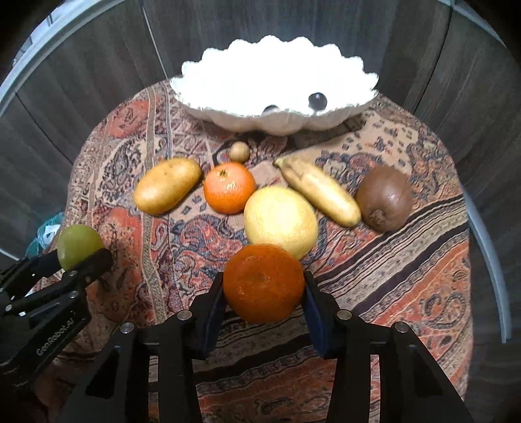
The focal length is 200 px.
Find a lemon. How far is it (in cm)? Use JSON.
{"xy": [279, 216], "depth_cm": 13.2}
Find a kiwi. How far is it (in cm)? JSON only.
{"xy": [384, 194], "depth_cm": 14.3}
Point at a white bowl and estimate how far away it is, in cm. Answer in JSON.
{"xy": [228, 88], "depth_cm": 27.0}
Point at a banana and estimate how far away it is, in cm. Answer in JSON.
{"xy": [322, 191], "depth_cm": 16.9}
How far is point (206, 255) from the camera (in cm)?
17.3
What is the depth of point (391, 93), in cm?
30.5
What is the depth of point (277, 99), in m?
0.26
